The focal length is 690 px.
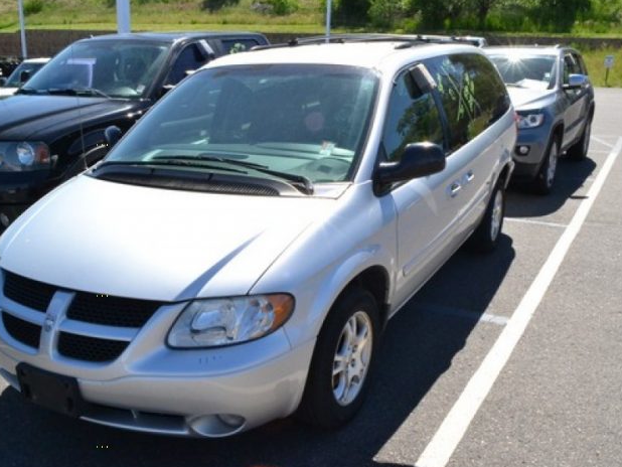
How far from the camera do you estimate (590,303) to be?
516cm

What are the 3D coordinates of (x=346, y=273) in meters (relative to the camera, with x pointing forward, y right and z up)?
(3.20, 0.16, -0.18)

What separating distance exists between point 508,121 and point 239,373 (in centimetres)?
412

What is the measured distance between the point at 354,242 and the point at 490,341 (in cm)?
168

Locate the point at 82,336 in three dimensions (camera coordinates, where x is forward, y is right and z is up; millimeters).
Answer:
(2834, -944, -425)

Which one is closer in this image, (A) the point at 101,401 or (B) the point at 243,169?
(A) the point at 101,401

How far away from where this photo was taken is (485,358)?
427 centimetres

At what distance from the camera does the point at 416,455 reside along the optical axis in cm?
325

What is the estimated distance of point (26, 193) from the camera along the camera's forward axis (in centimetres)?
508

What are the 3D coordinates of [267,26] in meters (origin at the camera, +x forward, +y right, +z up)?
(53.99, -3.40, 16.04)

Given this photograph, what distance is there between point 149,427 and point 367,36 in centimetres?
355

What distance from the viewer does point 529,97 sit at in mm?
8399

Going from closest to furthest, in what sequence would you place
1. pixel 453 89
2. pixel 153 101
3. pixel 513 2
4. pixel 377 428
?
1. pixel 377 428
2. pixel 453 89
3. pixel 153 101
4. pixel 513 2

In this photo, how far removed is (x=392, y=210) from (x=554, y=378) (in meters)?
1.40

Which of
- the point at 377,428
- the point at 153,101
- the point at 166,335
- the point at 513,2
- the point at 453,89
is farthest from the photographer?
the point at 513,2

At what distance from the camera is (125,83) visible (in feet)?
21.2

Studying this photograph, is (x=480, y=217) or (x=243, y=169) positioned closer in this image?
(x=243, y=169)

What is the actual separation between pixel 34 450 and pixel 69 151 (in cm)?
278

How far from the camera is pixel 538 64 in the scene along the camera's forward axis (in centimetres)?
931

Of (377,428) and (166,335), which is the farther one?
(377,428)

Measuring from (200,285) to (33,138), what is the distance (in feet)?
10.0

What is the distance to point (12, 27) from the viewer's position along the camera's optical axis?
61.6 meters

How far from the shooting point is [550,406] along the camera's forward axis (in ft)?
12.2
